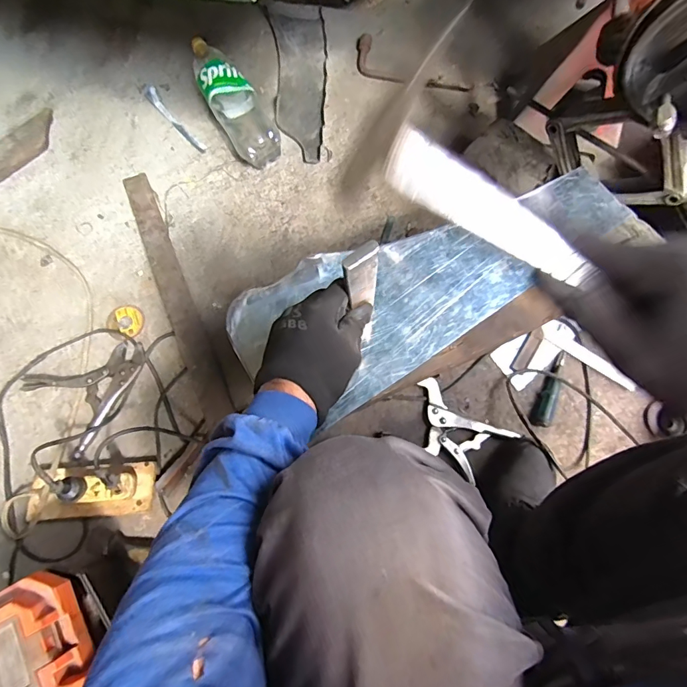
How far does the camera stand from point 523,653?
0.28 m

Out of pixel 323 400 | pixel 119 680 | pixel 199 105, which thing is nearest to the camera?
pixel 119 680

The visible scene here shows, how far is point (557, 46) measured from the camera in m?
0.91

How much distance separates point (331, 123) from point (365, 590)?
97.0 centimetres

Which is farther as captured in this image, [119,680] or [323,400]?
[323,400]

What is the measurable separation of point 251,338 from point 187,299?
366 millimetres

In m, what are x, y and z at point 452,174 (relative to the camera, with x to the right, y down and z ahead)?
(0.060, -0.093, 0.234)

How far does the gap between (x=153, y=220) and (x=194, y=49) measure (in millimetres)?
417

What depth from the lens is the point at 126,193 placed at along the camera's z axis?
2.962 feet

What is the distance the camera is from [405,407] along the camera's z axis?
30.85 inches

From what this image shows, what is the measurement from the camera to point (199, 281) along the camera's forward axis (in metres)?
0.84

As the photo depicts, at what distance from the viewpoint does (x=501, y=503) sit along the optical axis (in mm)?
671

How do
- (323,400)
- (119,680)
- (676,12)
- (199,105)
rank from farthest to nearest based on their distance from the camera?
(199,105), (676,12), (323,400), (119,680)

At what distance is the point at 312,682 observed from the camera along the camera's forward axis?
0.24 meters

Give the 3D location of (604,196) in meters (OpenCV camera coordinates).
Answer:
(0.352, -0.198, 0.574)

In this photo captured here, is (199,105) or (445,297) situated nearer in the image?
(445,297)

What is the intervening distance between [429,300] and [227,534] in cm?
35.3

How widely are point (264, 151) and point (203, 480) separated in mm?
747

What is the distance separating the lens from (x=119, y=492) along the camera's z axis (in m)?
0.69

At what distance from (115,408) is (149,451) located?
4.11 inches

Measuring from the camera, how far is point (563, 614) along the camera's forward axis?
519 mm

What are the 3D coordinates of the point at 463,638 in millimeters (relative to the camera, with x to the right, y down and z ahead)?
(70, 171, 247)

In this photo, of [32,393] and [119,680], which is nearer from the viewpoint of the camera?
[119,680]
